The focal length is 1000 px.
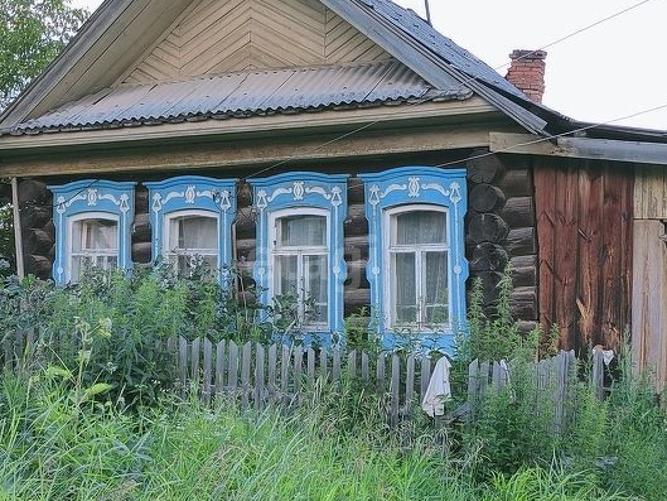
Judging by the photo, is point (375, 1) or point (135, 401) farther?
point (375, 1)

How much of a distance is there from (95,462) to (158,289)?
3.07m

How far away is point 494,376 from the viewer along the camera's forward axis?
6.97 metres

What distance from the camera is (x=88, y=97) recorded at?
12785 millimetres

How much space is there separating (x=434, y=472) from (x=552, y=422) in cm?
122

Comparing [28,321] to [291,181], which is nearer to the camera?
[28,321]

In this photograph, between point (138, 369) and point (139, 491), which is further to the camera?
point (138, 369)

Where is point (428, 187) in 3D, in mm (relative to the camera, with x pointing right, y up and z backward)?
(973, 649, -10362)

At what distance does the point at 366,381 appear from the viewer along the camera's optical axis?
737 centimetres

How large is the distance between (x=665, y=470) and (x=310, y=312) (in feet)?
14.7

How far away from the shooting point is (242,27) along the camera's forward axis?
12.2m

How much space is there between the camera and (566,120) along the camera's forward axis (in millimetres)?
9382

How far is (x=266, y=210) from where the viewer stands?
446 inches

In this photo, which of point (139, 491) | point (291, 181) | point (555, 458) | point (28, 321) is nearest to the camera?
point (139, 491)

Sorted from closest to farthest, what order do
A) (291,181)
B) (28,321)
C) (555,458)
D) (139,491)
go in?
1. (139,491)
2. (555,458)
3. (28,321)
4. (291,181)

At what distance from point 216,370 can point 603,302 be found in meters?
4.41

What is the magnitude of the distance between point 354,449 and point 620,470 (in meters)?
2.07

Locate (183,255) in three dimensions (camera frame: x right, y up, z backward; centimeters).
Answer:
(-178, -6, -1189)

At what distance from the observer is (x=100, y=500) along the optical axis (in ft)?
16.6

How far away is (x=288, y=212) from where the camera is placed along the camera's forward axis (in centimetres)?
1126

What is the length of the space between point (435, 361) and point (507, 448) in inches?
36.7

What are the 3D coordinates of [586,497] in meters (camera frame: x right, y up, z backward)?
(1.63, -1.59, -6.48)

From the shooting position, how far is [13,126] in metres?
12.0
